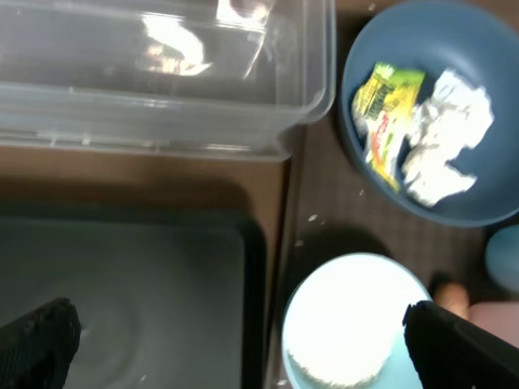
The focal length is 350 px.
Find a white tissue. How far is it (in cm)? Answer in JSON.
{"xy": [453, 117], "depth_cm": 30.5}
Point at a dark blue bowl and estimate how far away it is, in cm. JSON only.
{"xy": [429, 37], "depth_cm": 33.6}
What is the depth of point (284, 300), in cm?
29.4
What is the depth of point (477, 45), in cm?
33.1
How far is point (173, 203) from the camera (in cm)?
29.4
